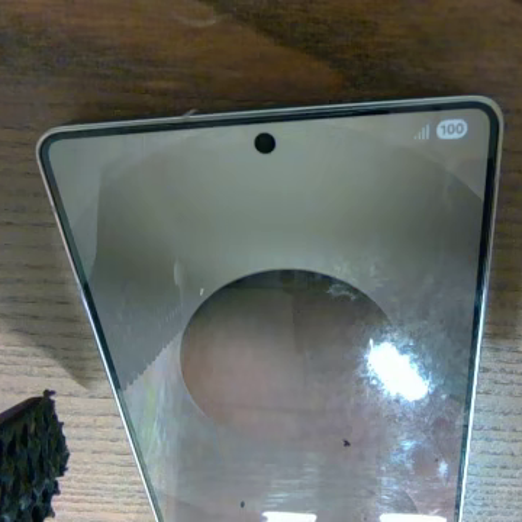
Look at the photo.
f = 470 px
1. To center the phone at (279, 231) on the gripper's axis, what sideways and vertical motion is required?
left by 0.005 m, up by 0.036 m
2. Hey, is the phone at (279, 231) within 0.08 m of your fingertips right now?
yes
